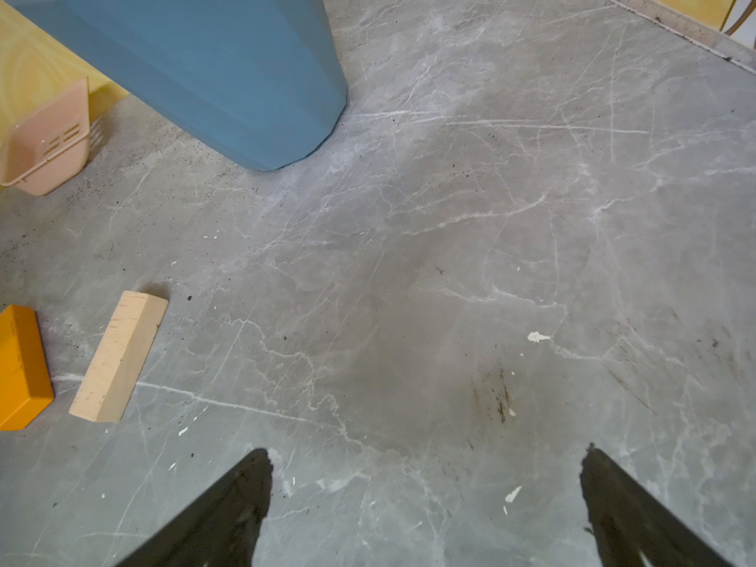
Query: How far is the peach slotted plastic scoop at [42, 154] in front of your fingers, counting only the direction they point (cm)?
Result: 25.1 cm
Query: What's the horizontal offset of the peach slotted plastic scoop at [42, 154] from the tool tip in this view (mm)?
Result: Left: 354 mm
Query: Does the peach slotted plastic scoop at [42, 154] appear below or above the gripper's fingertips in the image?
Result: Above
